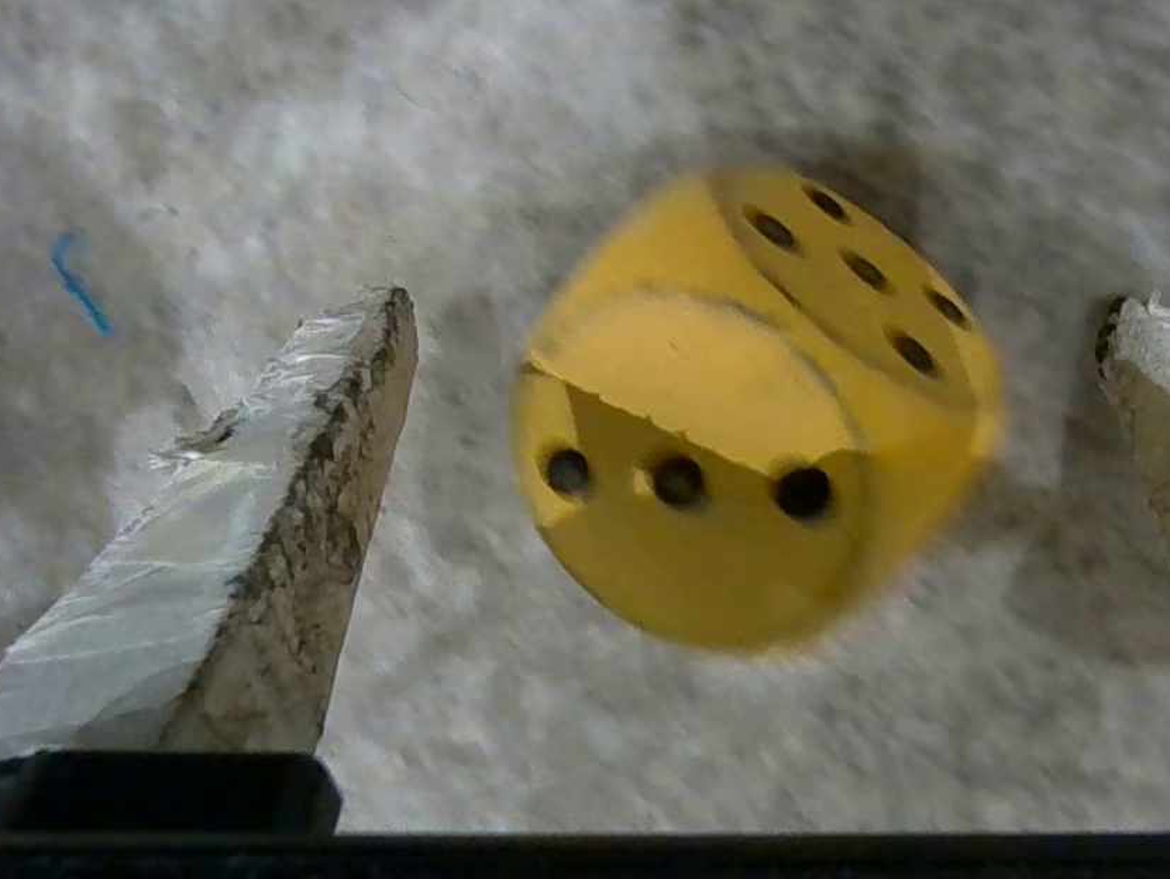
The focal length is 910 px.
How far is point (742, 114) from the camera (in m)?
0.14
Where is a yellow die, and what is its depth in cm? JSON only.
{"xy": [749, 408], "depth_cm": 9.5}
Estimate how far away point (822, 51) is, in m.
0.13
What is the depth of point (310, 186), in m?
0.17
